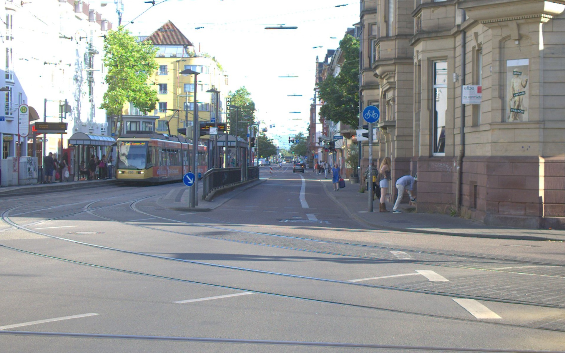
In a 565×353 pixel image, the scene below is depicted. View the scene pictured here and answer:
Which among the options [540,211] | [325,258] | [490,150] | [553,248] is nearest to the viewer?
[325,258]

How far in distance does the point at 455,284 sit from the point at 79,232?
960cm

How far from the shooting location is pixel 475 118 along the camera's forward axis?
28.8m

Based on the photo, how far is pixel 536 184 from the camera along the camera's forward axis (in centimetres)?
2396

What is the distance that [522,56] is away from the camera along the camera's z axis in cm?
2452

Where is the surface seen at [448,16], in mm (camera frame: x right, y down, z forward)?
(5097, -4722, 30640)

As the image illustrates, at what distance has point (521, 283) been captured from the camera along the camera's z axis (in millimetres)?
12920

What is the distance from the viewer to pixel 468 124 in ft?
96.8

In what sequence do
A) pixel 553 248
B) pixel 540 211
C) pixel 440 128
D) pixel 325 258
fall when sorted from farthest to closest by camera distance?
pixel 440 128, pixel 540 211, pixel 553 248, pixel 325 258

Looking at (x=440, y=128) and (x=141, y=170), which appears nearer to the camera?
(x=440, y=128)

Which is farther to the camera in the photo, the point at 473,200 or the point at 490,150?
the point at 473,200

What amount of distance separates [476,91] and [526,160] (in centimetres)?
394

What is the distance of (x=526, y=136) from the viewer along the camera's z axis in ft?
79.7

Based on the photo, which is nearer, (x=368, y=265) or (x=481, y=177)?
(x=368, y=265)

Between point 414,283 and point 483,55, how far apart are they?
1657 centimetres

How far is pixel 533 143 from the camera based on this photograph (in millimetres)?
24129

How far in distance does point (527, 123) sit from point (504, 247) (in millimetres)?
6396

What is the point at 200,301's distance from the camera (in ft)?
35.4

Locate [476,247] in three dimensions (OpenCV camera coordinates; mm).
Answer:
(3609, 1357, 18546)

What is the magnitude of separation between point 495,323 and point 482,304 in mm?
1198

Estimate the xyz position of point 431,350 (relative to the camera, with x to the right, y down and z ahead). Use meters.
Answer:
(1.23, 1.44, 8.25)

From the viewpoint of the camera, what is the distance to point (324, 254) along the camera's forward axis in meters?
16.8

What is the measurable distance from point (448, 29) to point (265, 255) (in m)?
16.1
